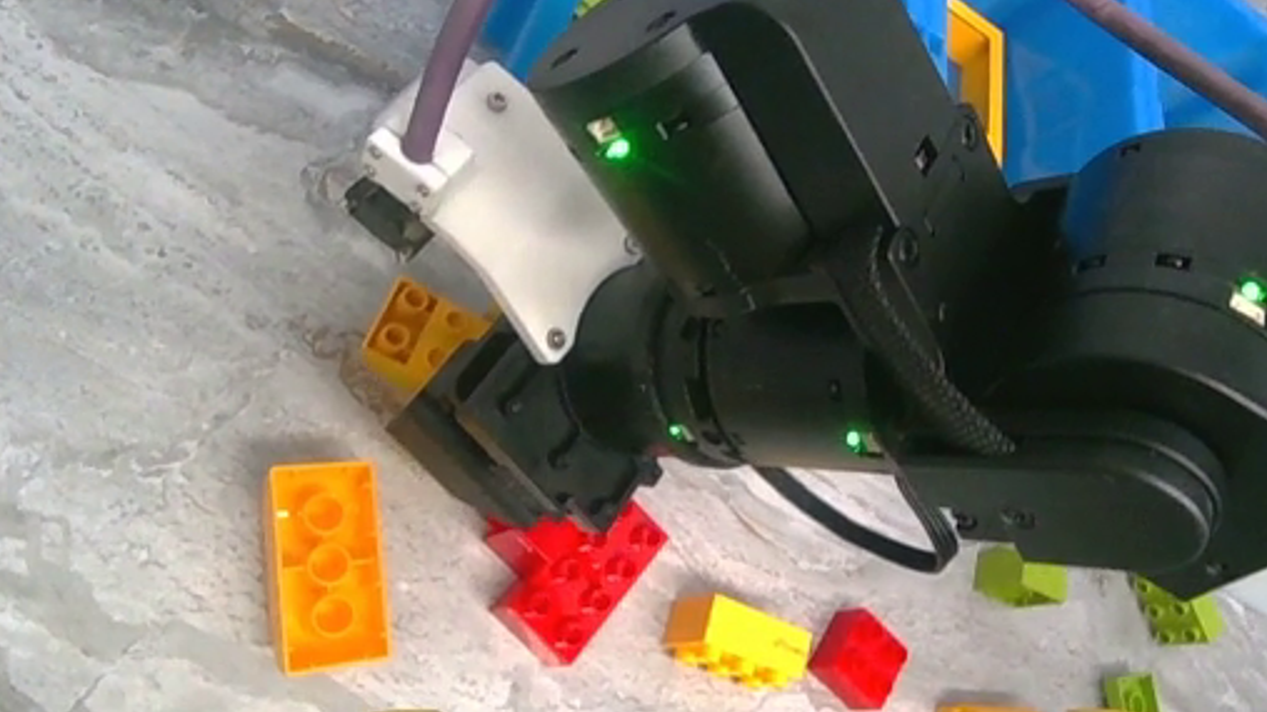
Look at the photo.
Let me know the depth of the orange brick.
[A] 191 mm
[B] 307 mm
[C] 119 mm
Answer: B
Next: overall length of the orange brick.
[A] 65 mm
[B] 109 mm
Answer: A
